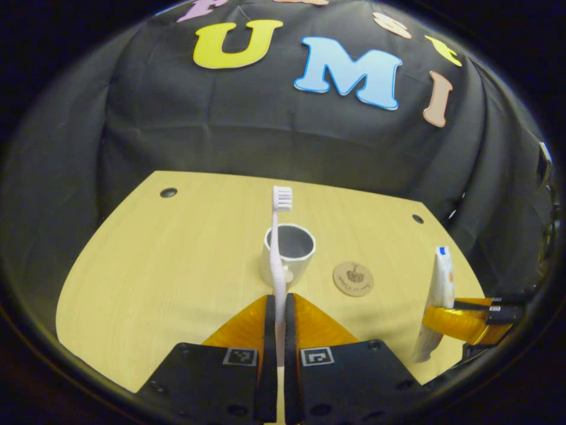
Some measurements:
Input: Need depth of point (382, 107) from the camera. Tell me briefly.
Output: 19.6 in or so.
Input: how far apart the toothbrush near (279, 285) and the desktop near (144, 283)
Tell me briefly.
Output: It comes to 11.2 in.
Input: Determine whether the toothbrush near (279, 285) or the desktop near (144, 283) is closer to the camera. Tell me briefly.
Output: The toothbrush.
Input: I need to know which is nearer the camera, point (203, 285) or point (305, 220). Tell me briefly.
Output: Point (203, 285) is closest.
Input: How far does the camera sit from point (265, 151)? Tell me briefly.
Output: Close to 24.2 in.
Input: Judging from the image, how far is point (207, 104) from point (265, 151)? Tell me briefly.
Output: 11.2 in or so.
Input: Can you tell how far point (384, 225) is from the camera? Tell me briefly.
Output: Maybe 18.9 in.
